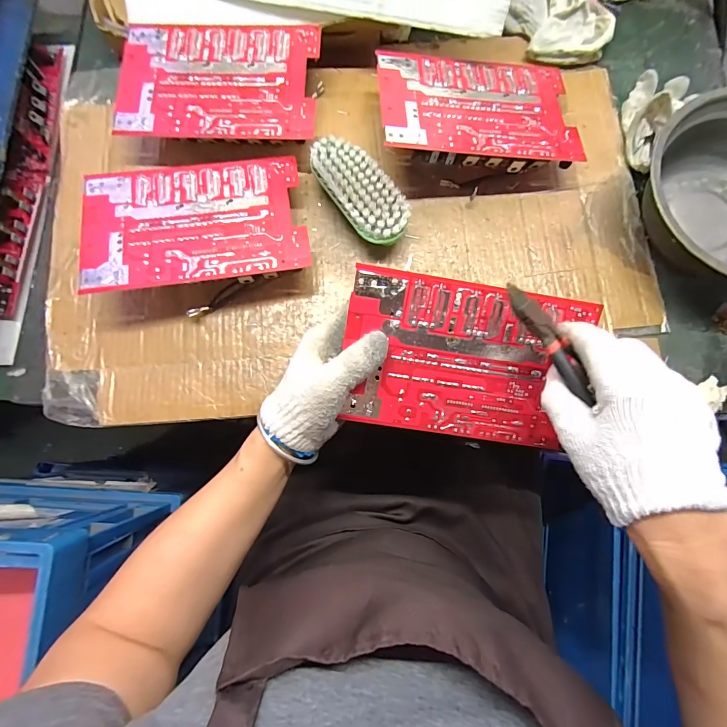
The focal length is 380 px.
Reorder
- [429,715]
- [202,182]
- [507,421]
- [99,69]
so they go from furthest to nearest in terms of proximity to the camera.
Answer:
[99,69] > [202,182] > [507,421] > [429,715]

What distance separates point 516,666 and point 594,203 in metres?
0.414

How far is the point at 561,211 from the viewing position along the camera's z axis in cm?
39.5

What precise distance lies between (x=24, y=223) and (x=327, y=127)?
41.2 cm

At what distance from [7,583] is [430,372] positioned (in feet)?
1.596

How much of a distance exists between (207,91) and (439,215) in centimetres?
26.2

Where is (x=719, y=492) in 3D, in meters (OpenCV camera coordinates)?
(0.200, 0.072, 0.212)

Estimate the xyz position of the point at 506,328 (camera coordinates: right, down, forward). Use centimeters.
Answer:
(11.6, -2.8, 30.4)

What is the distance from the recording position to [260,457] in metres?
0.306

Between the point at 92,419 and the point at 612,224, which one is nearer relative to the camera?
the point at 92,419

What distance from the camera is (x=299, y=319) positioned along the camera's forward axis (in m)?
0.378

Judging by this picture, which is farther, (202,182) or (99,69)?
(99,69)

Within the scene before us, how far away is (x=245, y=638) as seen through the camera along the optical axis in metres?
0.207

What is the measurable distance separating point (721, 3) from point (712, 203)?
0.233 meters

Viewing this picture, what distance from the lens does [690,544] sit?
8.07 inches

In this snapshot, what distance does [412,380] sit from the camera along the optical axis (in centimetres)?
31.3

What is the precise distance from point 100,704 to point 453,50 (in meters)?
0.639

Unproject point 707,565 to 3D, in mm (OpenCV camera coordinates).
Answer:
(186, 109, 204)

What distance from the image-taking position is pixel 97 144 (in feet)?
1.345

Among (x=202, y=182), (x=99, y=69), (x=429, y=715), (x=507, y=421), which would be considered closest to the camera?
(x=429, y=715)

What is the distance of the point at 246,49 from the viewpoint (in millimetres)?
380

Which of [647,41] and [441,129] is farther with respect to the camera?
[647,41]

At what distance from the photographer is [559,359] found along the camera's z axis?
0.857 ft
